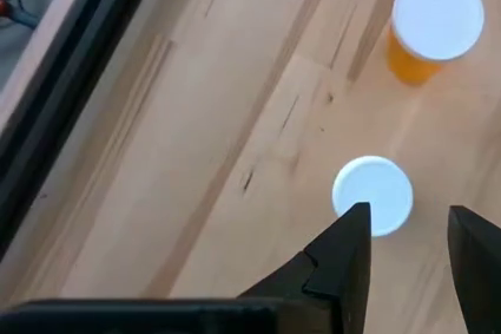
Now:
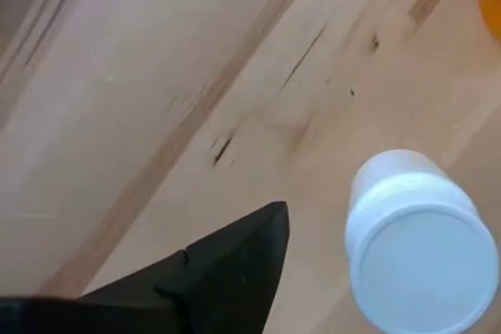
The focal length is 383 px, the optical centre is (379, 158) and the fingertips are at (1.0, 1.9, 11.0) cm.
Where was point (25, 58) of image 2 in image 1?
[118, 146]
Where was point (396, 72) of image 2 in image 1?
[346, 112]
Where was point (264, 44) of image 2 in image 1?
[265, 110]
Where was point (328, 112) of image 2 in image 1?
[310, 144]
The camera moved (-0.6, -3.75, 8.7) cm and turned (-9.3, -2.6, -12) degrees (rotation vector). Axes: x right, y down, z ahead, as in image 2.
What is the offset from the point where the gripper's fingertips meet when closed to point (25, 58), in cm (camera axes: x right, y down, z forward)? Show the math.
Same point in image 1: (118, 146)
Lens distortion: small
Corrected for the turn = (118, 146) rotated by (9.3, 2.6, 12) degrees = (150, 32)
Shift in x = 150 - 25 = 125 px
Pixels from centre = 150 - 379 = -229 px
Depth = (focal length · move right - pixels from centre · move ahead) / shift = (383 · (-0.6) - (-229) · 8.7) / 125 = (-229.8 - (-1992.3)) / 125 = 1762.5 / 125 = 14.1 cm
Right of the camera ≈ -13.2 cm
Down from the camera ≈ -3.7 cm
From the fingertips = (right, down, depth) - fingertips = (-13.2, -3.7, 14.1) - (1.0, 1.9, 11.0) = (-14.2, -5.6, 3.1) cm
Between the fingers? no
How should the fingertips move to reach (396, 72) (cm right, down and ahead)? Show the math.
Same point in image 1: (346, 112)
Lens distortion: small
Corrected for the turn = (346, 112) rotated by (9.3, 2.6, 12) degrees = (380, 43)
Shift in y = 43 - 72 = -29 px
Pixels from centre = 43 - 158 = -115 px
Depth = (focal length · move down - pixels from centre · move ahead) / shift = (383 · (-3.75) - (-115) · 8.7) / (-29) = (-1436.25 - (-1000.5)) / (-29) = -435.75 / (-29) = 15.0 cm
Right of the camera = (x - centre x) · depth / focal length = (396 - 379) · 15.0 / 383 = 0.7 cm
Down from the camera = (y - centre y) · depth / focal length = (72 - 158) · 15.0 / 383 = -3.4 cm
From the fingertips = (right, down, depth) - fingertips = (0.7, -3.4, 15.0) - (1.0, 1.9, 11.0) = (-0.3, -5.3, 4.0) cm
Between the fingers? no
